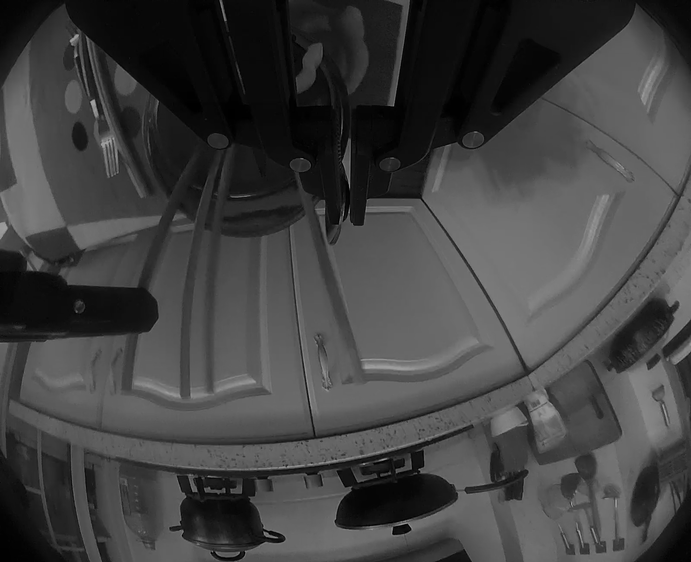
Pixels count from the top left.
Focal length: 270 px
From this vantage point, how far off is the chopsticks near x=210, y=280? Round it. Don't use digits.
Fifty-three centimetres
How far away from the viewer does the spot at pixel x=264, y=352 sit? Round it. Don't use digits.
Forty-six centimetres
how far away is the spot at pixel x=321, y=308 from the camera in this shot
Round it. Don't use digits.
Fifty-four centimetres
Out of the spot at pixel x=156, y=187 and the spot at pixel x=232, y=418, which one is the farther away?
The spot at pixel x=232, y=418
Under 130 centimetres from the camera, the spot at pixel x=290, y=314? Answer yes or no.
Yes
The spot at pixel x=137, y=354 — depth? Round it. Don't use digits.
Forty-one centimetres
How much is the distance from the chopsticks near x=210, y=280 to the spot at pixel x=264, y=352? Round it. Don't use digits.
Twenty-one centimetres
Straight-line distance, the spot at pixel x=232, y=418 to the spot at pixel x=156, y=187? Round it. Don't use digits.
Thirty-six centimetres
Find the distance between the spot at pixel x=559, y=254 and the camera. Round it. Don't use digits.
Thirty-seven centimetres
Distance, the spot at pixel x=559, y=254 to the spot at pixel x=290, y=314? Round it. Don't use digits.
Fifty-three centimetres
